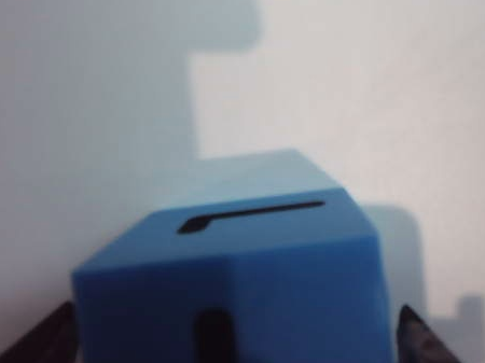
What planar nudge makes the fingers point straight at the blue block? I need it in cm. right 0.6 / up 1.8
